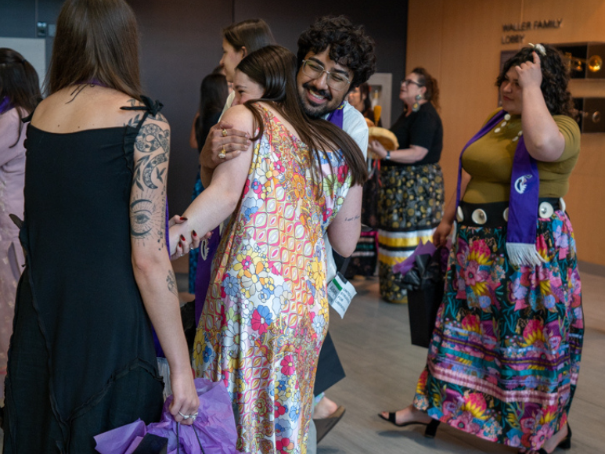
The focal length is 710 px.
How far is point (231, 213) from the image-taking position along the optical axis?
1.84 metres

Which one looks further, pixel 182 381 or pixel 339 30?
pixel 339 30

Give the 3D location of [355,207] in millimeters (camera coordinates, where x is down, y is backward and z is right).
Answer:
(-56, -2073, 156)

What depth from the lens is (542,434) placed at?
286 cm

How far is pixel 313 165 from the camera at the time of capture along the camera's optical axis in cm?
190

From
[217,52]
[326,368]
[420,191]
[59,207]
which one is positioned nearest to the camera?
[59,207]

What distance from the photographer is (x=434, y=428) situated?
3.23 metres

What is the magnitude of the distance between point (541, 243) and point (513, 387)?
1.96ft

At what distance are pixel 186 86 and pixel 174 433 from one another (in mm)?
6846

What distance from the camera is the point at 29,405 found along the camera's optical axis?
151 cm

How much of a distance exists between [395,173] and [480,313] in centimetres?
257

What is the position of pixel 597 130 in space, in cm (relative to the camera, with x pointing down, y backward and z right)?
(-92, -674, 280)

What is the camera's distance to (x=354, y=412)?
346 centimetres

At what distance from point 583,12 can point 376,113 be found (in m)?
2.48

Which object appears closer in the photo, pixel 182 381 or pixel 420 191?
pixel 182 381

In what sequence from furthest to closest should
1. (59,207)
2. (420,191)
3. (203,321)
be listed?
1. (420,191)
2. (203,321)
3. (59,207)

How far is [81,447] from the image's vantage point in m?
1.45

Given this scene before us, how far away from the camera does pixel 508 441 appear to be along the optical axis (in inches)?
115

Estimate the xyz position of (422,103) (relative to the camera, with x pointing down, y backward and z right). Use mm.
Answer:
(-929, -5345, 903)

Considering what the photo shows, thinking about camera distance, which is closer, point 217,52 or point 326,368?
point 326,368

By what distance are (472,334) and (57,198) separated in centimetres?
208

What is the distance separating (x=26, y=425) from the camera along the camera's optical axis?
4.98 feet

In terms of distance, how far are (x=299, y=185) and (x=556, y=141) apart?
4.06ft
